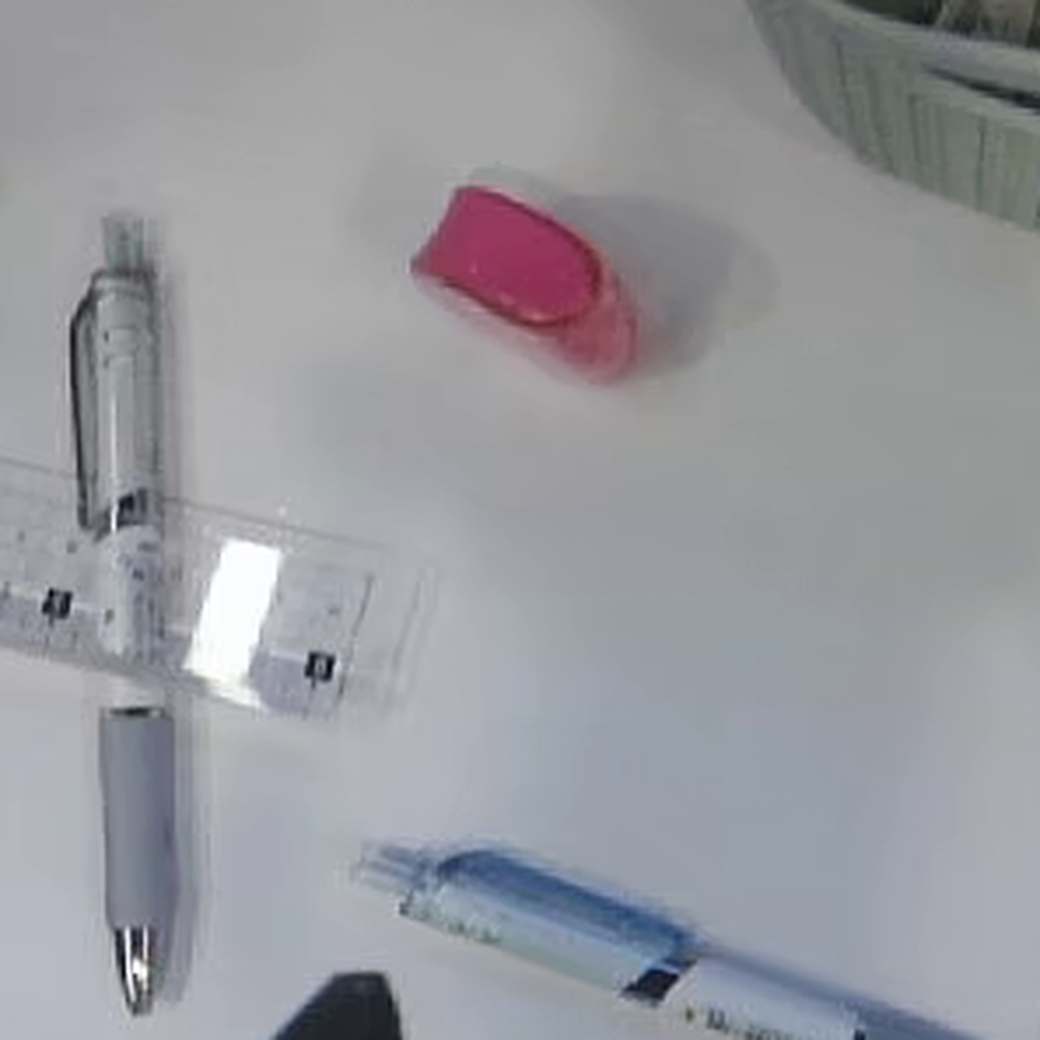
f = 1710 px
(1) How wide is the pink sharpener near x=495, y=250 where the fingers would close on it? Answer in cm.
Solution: 1.9 cm
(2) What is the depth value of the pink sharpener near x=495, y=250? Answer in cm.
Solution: 28.9 cm
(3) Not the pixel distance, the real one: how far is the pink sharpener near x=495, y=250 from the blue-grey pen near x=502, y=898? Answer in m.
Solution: 0.112 m
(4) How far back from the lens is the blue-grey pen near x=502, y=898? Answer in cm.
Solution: 30.4 cm
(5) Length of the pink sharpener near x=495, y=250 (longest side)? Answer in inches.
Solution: 1.5 in
